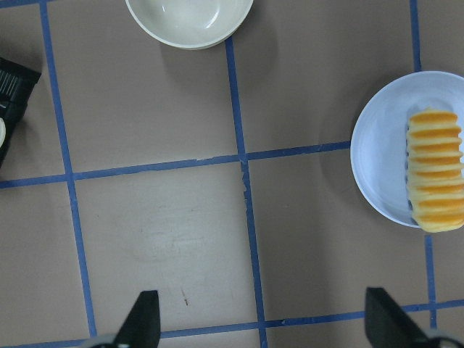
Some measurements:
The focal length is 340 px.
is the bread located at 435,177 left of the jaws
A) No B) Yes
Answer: A
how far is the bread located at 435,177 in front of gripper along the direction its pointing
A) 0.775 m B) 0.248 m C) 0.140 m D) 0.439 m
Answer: B
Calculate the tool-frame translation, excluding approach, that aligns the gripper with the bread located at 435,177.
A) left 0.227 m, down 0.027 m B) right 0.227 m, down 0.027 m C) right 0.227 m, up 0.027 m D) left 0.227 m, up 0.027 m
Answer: C
